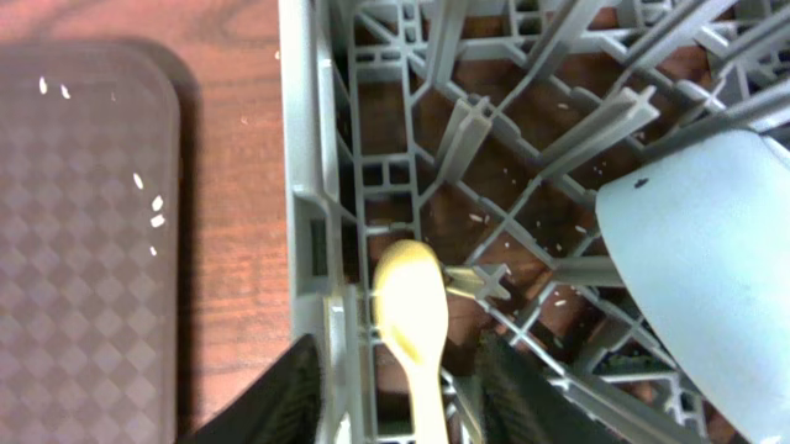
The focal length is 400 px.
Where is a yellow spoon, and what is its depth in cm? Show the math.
Location: (414, 307)
Edge pixels: (385, 344), (445, 340)
Apparent size = sqrt((445 - 385)^2 + (344 - 340)^2) = 60 px
True size ≈ 2.6 cm
Depth = focal length * true size / apparent size = 400 * 2.6 / 60 = 17.3 cm
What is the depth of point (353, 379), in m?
0.14
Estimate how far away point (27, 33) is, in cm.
23.2
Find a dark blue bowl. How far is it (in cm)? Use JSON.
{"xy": [715, 258], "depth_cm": 11.1}
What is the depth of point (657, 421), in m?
0.14
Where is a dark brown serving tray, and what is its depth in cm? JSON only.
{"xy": [74, 222], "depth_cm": 21.6}
